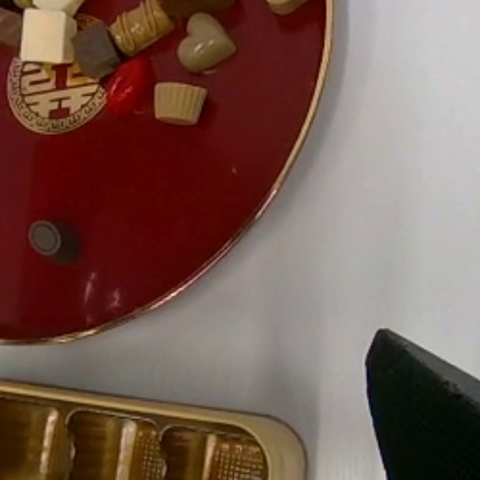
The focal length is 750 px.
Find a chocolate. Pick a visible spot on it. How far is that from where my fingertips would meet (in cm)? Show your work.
Where the fingertips would meet: at (136, 347), depth: about 14.9 cm
Chocolate: at (48, 33), depth: about 39.4 cm
Ahead = object depth - fingertip depth = 39.4 - 14.9 = 24.5 cm
Right of the fingertips: about -5.1 cm
Down from the fingertips: about -13.5 cm
Total distance = sqrt(ahead^2 + right^2 + down^2) = sqrt(24.5^2 + (-5.1)^2 + (-13.5)^2) = 28.4 cm
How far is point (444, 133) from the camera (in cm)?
32.7
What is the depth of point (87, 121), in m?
0.400
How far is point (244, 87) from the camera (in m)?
0.365
